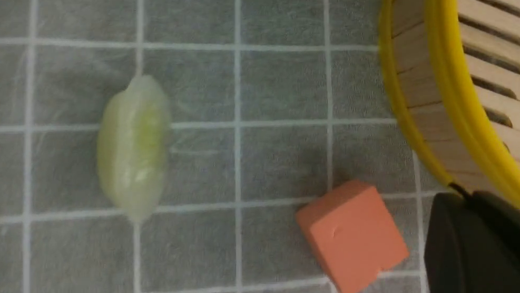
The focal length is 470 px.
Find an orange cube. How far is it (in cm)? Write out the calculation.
Position in the image: (346, 224)
Edges: (317, 257), (390, 215)
Size in the image = √((390 − 317)² + (257 − 215)²) = 84 px
True size ≈ 3.9 cm
Distance from the camera = focal length × true size ÷ size in the image = 470 × 3.9 ÷ 84 = 21.8 cm
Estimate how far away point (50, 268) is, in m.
0.224
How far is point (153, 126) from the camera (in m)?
0.225
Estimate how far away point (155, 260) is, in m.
0.233
